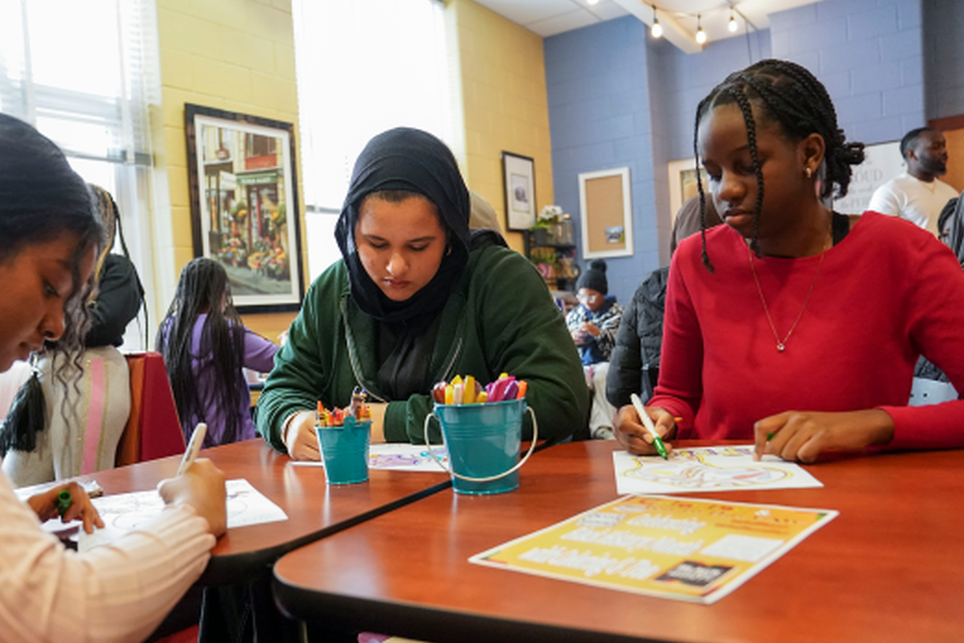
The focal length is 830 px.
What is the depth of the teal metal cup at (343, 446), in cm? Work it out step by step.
Edge pixels: (349, 416), (349, 484)
Physical size across the view ≈ 9.3 cm
Size in the image = 484 - 416 = 68 px
Depth = focal length · physical size / size in the image = 830 · 9.3 / 68 = 113.5 cm
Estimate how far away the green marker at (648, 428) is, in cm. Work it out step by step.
Edge pixels: (631, 393), (666, 458)
Physical size across the view ≈ 10.6 cm
Size in the image = √((666 - 631)² + (458 - 393)²) = 74 px
Depth = focal length · physical size / size in the image = 830 · 10.6 / 74 = 118.9 cm
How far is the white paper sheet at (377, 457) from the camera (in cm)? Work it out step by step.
Edge pixels: (291, 463), (440, 467)
Physical size across the view ≈ 23.5 cm
Size in the image = √((440 - 291)² + (467 - 463)²) = 149 px
Depth = focal length · physical size / size in the image = 830 · 23.5 / 149 = 130.9 cm
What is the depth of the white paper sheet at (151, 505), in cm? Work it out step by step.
Edge pixels: (77, 540), (281, 508)
Physical size across the view ≈ 25.9 cm
Size in the image = √((281 - 77)² + (540 - 508)²) = 206 px
Depth = focal length · physical size / size in the image = 830 · 25.9 / 206 = 104.4 cm
